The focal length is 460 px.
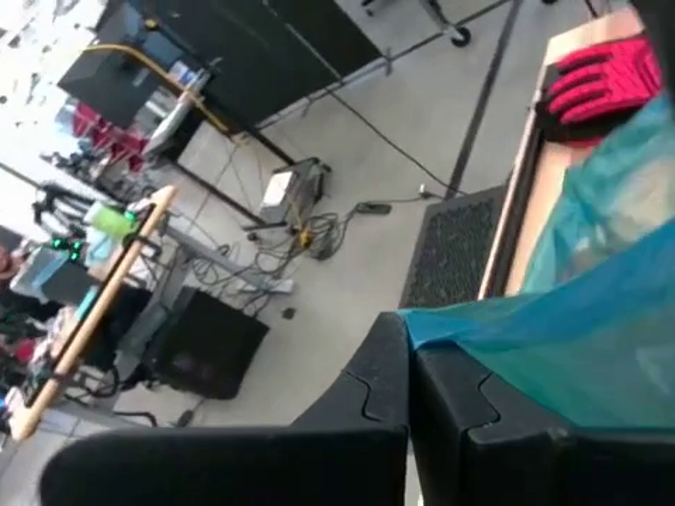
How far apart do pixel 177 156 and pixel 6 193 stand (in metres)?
0.969

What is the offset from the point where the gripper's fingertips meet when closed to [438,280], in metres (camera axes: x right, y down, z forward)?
(0.210, 0.042, 0.905)

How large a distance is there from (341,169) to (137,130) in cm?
123.2

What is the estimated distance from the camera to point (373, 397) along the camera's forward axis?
0.065 metres

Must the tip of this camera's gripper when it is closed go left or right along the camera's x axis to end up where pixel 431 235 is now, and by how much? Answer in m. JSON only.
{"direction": "right", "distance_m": 0.215}

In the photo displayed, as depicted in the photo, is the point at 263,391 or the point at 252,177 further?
the point at 252,177

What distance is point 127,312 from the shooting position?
2517 millimetres

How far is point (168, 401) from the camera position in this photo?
3018 mm

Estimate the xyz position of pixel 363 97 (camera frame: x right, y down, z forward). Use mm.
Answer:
(199, -1153, 3385)

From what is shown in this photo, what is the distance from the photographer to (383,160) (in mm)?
2685

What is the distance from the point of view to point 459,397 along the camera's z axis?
0.213 feet

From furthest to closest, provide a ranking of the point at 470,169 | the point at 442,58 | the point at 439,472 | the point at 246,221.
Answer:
1. the point at 246,221
2. the point at 442,58
3. the point at 470,169
4. the point at 439,472

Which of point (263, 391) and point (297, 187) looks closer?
point (263, 391)

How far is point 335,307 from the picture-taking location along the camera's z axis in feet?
7.488

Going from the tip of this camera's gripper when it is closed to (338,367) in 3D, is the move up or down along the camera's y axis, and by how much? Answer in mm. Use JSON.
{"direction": "down", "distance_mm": 490}

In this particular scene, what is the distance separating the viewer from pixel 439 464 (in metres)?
0.072

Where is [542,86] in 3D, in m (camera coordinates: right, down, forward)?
(0.347, -0.283, 0.747)

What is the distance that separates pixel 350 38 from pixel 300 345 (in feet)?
7.604

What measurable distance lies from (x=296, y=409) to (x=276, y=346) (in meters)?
0.472

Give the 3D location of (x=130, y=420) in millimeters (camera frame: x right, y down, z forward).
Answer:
(-1147, 936, 2593)

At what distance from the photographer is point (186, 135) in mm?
2742

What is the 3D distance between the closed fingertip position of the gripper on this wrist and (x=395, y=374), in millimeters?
37

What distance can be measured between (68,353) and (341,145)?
2080 mm

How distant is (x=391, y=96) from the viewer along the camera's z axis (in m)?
3.058

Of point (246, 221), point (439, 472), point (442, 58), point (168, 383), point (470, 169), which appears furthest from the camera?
point (246, 221)

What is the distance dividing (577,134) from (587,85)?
0.069 metres

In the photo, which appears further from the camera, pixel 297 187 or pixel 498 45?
pixel 297 187
